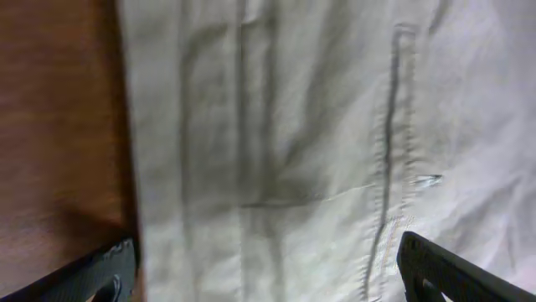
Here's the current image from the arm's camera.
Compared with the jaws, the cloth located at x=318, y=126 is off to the right.
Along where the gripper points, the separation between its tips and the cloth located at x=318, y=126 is 5 cm.
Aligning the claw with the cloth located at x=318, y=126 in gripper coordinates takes 2 cm to the right and 3 cm up.
